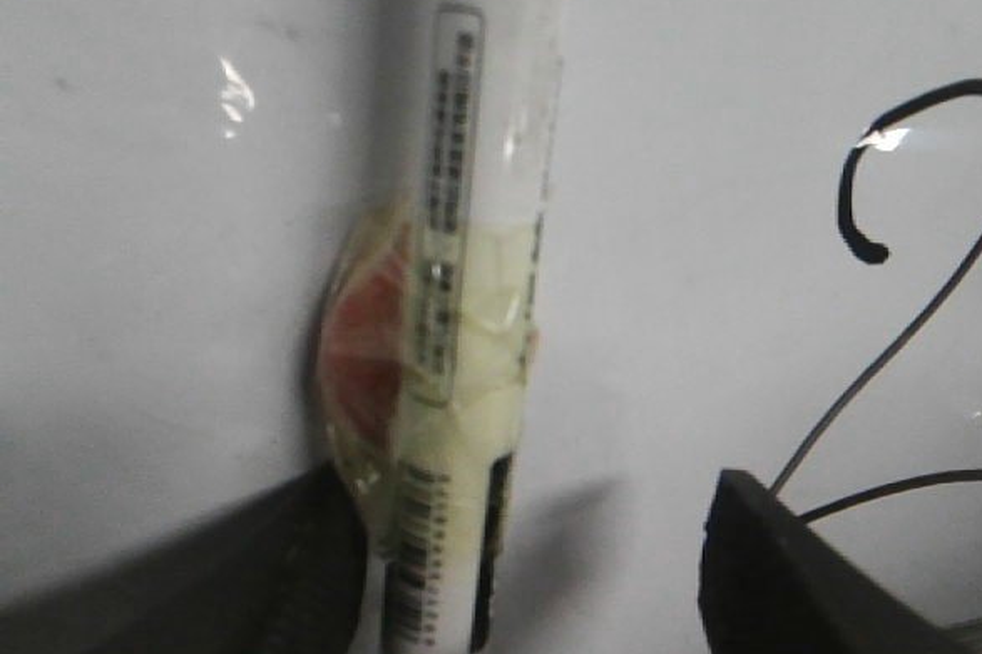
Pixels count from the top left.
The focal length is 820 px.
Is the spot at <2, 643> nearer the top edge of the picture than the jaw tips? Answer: No
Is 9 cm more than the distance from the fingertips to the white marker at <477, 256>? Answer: Yes
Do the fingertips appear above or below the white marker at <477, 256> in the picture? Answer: Below
